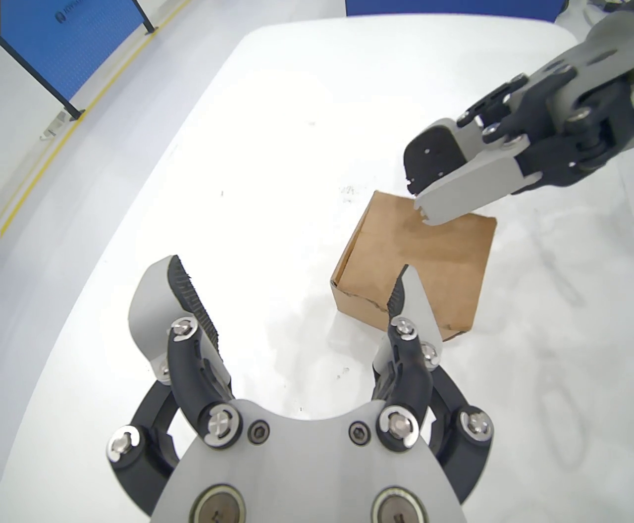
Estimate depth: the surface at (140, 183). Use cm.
135.5
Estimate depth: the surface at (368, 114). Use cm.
31.5
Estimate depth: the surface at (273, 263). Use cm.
25.9
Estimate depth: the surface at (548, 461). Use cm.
15.1
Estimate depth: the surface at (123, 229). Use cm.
32.9
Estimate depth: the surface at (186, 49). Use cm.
193.9
